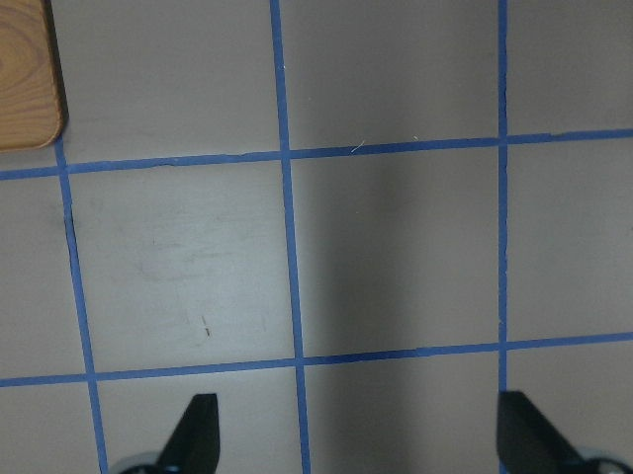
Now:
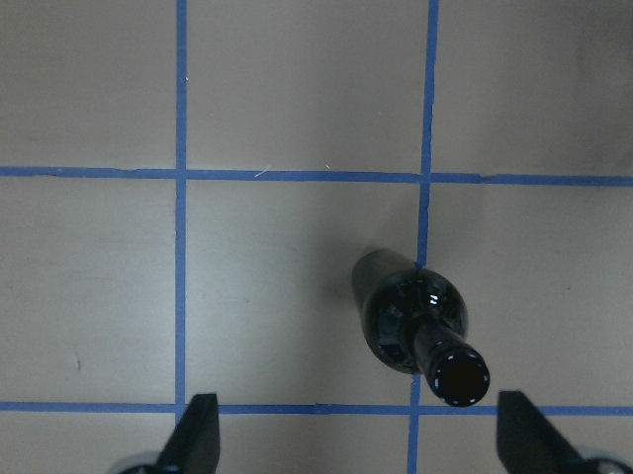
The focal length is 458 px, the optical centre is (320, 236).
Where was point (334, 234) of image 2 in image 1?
[425, 197]
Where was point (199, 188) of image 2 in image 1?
[303, 166]
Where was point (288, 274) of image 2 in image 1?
[386, 236]
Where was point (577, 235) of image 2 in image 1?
out of view
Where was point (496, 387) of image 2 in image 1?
[572, 320]
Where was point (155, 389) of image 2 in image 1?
[276, 347]
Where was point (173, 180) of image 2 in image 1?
[279, 161]
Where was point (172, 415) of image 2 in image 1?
[293, 368]
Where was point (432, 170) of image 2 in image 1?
[509, 133]
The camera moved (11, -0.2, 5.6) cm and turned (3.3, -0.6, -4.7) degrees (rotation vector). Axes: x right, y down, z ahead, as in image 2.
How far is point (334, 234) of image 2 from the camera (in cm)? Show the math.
Match in image 1: (425, 197)
Lens distortion: small
With the camera's turn undone = (425, 197) rotated by (-3.3, 0.6, 4.7) degrees = (432, 232)
Parallax in x = 432 - 334 = 98 px
Pixels from centre = 432 - 320 = 112 px
Depth = (focal length * move right - pixels from centre * move ahead) / parallax = (458 * 11 - 112 * 5.6) / 98 = (5038 - 627.2) / 98 = 4410.8 / 98 = 45.0 cm
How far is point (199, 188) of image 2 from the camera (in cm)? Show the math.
Match in image 1: (303, 166)
Lens distortion: small
With the camera's turn undone = (303, 166) rotated by (-3.3, 0.6, 4.7) degrees = (313, 192)
Parallax in x = 313 - 199 = 114 px
Pixels from centre = 313 - 320 = -7 px
Depth = (focal length * move right - pixels from centre * move ahead) / parallax = (458 * 11 - (-7) * 5.6) / 114 = (5038 - (-39.2)) / 114 = 5077.2 / 114 = 44.5 cm
